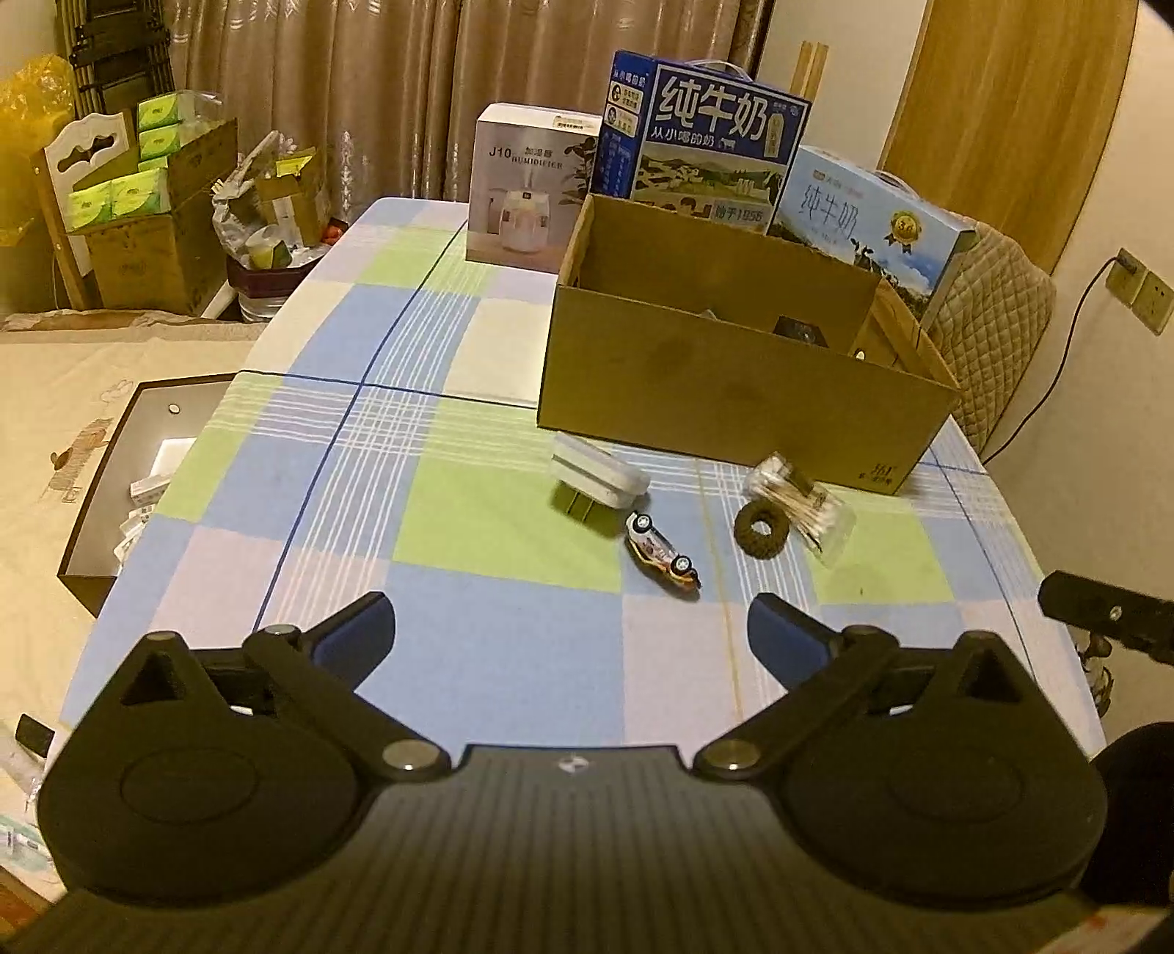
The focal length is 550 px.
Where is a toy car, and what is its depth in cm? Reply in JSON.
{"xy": [654, 551], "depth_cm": 33.7}
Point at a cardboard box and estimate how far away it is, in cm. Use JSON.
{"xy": [637, 369], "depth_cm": 38.5}
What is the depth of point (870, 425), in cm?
39.1
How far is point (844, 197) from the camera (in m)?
0.622
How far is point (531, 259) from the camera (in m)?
0.615
